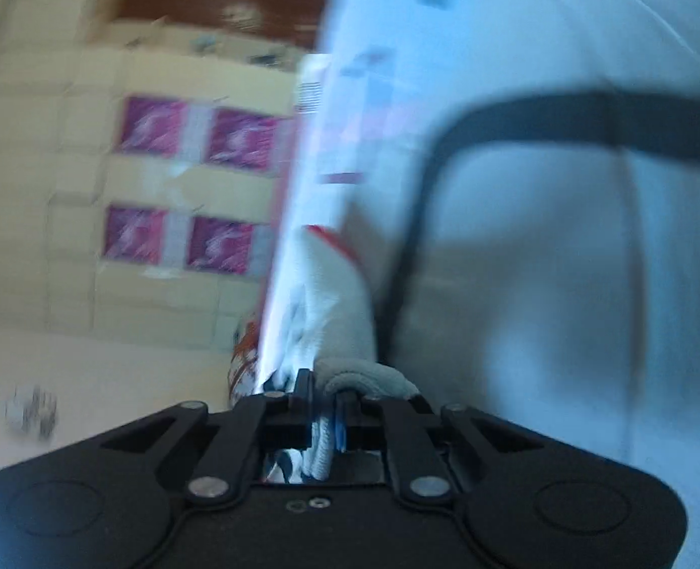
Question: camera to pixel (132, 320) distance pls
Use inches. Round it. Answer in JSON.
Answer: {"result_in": 95}

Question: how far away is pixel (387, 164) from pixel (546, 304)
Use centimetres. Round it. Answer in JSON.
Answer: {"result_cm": 12}

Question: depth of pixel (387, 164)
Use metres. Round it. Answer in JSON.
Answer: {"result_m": 0.19}

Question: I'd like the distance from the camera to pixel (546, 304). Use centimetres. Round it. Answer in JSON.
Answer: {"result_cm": 9}

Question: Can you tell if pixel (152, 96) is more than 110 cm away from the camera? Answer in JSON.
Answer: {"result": true}

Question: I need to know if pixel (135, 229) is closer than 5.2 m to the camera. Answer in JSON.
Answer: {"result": true}

